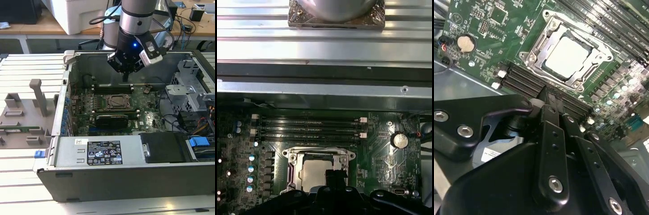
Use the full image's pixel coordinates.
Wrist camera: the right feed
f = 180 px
Find the distance between the cpu seen at (568, 56) and the camera. Measure in inches. Number only.
8.6
farther from camera: the spot at (514, 72) or the spot at (608, 144)?
spot at (514, 72)
Tell me the distance from the viewpoint to the spot at (609, 17). Measure in inches. Number only.
7.7
does the spot at (507, 75) sit further than 17 inches away from the lens
no
Check whether the distance from the camera to the spot at (511, 177) is below 2 inches.
no
